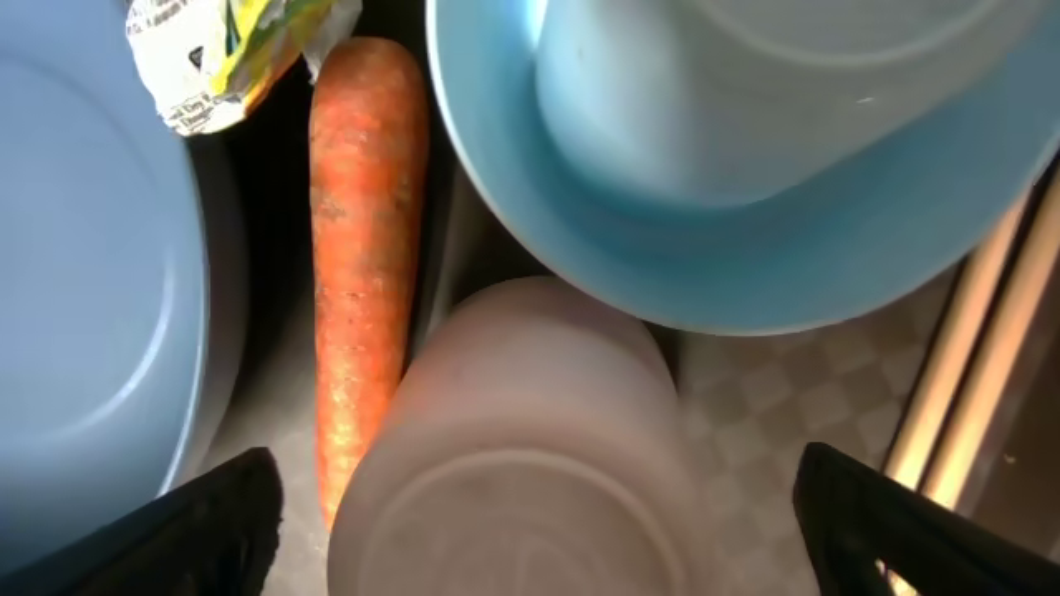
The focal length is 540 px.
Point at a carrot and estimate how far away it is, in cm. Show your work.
Location: (370, 96)
Edges: (315, 283), (413, 283)
Span in pixels = 413 - 315 = 98 px
Real span ≈ 2.3 cm
Distance from the camera = focal length × real span / span in pixels = 540 × 2.3 / 98 = 12.7 cm
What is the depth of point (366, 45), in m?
0.124
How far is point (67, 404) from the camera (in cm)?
15.9
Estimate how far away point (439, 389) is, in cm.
9.0
